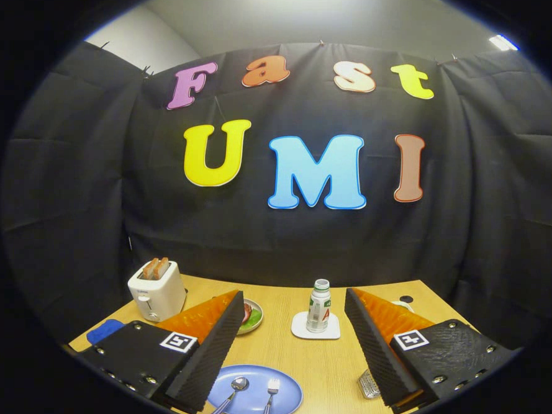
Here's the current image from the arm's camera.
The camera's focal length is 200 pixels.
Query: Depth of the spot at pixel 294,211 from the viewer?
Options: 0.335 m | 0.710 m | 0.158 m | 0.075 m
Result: 0.710 m
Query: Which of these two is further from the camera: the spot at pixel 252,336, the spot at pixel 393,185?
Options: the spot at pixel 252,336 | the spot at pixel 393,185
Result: the spot at pixel 393,185
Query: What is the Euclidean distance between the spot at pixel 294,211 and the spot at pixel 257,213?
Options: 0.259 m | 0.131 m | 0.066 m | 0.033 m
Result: 0.131 m
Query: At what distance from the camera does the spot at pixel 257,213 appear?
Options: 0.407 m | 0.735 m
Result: 0.735 m
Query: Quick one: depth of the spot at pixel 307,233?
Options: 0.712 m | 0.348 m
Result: 0.712 m
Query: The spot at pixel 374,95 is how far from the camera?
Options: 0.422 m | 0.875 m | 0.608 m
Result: 0.608 m
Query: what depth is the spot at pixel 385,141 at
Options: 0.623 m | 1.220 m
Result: 0.623 m
